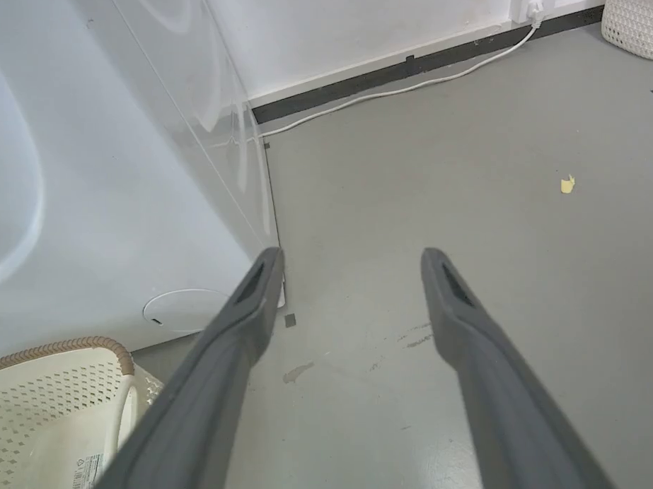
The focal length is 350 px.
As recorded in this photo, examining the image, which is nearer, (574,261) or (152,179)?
(152,179)

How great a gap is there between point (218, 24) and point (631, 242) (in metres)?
0.882

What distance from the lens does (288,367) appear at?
0.537 m

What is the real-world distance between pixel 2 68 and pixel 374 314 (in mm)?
495

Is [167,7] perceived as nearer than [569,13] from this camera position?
Yes

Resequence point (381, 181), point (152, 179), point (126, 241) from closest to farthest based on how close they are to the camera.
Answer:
1. point (152, 179)
2. point (126, 241)
3. point (381, 181)

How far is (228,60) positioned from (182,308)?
0.549 meters

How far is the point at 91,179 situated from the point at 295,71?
0.621m

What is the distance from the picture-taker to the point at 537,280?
53.1 centimetres

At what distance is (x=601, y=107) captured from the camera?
0.712m

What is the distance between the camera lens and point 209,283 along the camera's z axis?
0.478 m

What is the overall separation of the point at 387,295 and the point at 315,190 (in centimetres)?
28.9

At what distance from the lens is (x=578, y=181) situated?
2.027 ft

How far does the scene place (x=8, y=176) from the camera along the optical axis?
13.40 inches

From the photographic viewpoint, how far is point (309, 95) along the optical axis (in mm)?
870

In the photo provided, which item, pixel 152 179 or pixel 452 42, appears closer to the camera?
pixel 152 179

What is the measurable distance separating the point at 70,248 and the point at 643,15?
1164 mm

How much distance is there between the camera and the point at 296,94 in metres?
0.866

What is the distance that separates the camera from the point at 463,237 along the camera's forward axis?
0.605 m

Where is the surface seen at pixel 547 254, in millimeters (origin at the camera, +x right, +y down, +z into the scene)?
(364, 16, 551)

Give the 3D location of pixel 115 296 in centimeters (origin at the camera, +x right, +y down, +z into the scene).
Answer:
(-27.2, 6.7, 45.7)

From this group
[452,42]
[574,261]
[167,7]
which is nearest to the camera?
[167,7]

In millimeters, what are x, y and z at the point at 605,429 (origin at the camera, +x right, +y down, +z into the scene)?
(339, 225, 384)
